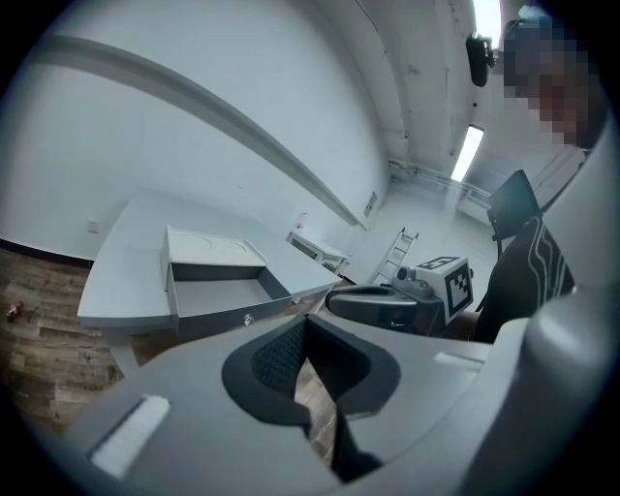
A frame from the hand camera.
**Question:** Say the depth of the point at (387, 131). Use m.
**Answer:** It's about 2.01 m away.

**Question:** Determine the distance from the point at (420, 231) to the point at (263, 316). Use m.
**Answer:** Straight line: 3.90 m.

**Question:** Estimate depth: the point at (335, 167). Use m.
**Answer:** Depth: 1.69 m.

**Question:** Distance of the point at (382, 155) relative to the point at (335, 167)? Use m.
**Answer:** Looks like 1.60 m.

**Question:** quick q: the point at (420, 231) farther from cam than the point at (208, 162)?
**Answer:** Yes

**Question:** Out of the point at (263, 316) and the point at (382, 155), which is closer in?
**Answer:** The point at (263, 316) is in front.

